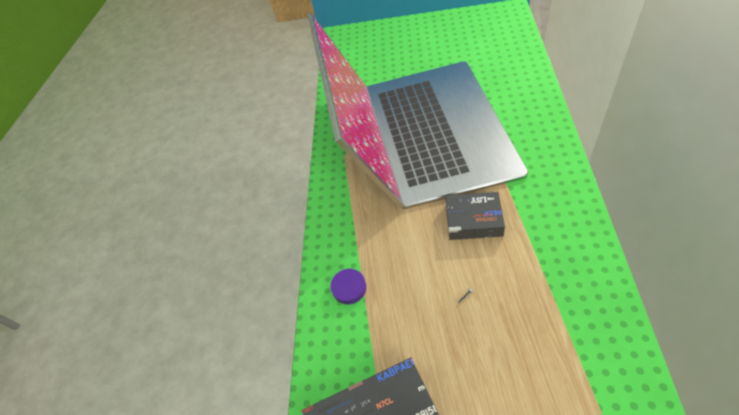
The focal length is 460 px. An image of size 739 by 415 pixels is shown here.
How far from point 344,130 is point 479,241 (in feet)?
0.92

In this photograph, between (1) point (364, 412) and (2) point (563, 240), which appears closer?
(1) point (364, 412)

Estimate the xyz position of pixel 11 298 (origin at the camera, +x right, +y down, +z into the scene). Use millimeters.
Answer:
(-1547, 394, 1996)

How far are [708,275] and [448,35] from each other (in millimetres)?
775

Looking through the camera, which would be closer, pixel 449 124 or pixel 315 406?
pixel 315 406

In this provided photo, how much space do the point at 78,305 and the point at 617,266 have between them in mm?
2030

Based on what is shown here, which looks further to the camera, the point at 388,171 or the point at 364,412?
the point at 388,171

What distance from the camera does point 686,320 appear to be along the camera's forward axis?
1093 millimetres

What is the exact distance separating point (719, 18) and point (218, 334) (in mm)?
1728

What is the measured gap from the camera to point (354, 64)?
41.90 inches

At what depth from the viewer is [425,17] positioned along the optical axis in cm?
113.0

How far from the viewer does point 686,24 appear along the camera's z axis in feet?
3.21

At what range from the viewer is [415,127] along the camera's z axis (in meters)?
0.90

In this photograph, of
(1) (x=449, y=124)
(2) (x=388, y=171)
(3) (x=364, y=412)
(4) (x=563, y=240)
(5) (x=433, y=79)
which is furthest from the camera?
(5) (x=433, y=79)

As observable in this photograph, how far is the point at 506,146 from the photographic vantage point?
0.83 metres

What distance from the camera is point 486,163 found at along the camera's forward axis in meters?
0.82

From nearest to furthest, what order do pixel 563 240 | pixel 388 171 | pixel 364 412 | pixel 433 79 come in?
pixel 364 412 < pixel 563 240 < pixel 388 171 < pixel 433 79

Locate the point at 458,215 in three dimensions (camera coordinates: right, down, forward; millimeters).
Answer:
(144, 13, 743)

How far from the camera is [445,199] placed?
766mm

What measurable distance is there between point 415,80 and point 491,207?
0.37 metres

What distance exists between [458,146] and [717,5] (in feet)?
1.86

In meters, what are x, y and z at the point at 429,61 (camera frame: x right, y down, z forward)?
(0.133, -0.327, 1.030)

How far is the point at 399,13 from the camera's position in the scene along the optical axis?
1.14 metres
